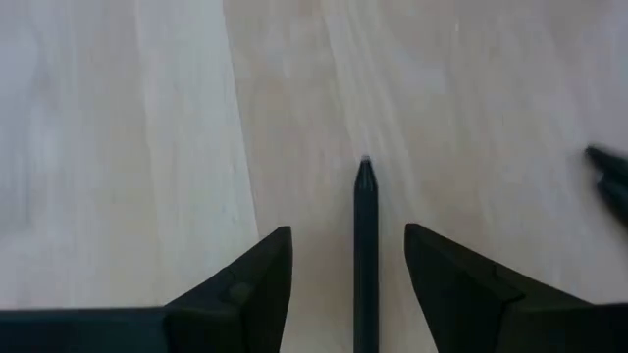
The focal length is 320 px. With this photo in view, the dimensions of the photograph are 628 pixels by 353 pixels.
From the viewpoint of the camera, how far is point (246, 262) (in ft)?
0.253

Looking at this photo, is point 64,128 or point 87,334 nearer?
point 87,334

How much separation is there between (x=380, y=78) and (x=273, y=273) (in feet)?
0.327

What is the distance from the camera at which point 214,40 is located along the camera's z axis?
0.151 metres

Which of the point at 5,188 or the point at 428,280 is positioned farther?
the point at 5,188

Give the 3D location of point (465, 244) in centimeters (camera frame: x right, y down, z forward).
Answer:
(6.0, 2.6, 12.7)

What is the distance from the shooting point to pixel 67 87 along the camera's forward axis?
15.8cm

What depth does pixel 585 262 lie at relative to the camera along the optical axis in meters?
0.121

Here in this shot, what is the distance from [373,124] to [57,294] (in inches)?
6.41

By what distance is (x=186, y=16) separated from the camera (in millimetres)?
155

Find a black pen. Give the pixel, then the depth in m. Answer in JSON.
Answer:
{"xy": [366, 257], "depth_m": 0.128}

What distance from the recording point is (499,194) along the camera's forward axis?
12.8 centimetres

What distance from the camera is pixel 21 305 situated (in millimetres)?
145

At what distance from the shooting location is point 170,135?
0.148m

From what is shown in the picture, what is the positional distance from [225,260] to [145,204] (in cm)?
4.6

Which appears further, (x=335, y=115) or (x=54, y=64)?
(x=54, y=64)

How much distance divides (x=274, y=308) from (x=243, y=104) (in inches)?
3.81

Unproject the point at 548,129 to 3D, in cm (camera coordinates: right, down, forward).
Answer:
(9.5, -2.0, 12.9)
